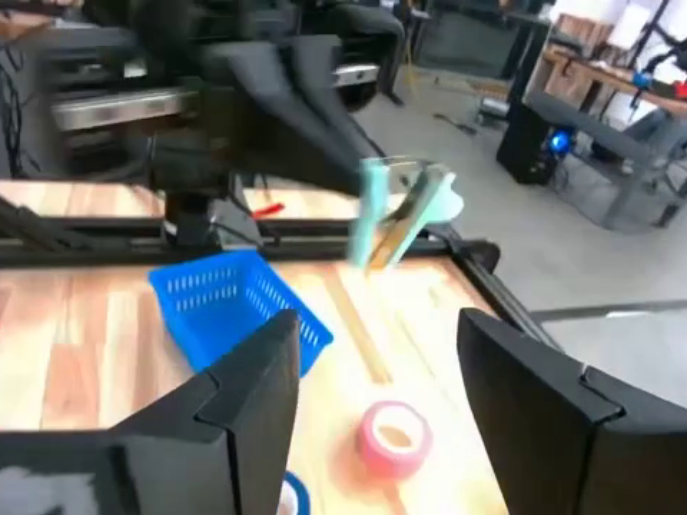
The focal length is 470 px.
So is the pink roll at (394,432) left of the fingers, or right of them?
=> Right.
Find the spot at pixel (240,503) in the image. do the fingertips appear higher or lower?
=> In the image, the fingertips appear higher than the spot at pixel (240,503).
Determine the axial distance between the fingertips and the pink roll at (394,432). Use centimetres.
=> The pink roll at (394,432): 22.5 cm.
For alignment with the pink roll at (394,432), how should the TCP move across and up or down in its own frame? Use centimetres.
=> It's 3.1 cm right and 22.7 cm down in the gripper's frame.
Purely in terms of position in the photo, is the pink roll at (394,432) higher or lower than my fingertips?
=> The pink roll at (394,432) is lower in the photo.
